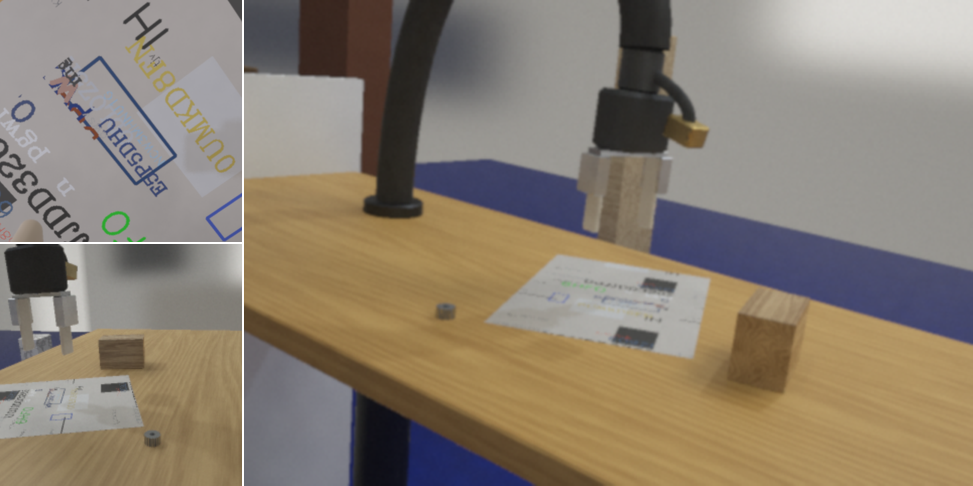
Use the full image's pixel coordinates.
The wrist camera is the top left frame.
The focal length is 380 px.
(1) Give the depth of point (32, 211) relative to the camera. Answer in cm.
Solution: Maybe 20.9 centimetres.
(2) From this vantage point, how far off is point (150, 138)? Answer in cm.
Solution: About 19.8 centimetres.
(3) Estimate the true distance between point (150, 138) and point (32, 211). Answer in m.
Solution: ~0.076 metres
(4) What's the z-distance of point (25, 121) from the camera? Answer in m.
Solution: Its depth is about 0.197 metres.
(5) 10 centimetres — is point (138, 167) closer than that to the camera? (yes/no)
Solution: no
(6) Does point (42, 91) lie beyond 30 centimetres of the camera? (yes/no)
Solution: no
